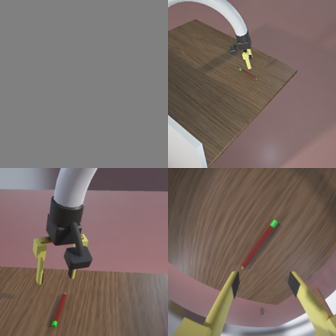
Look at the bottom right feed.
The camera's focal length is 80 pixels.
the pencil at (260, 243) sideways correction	0.4 centimetres left.
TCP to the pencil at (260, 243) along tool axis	6.5 centimetres.
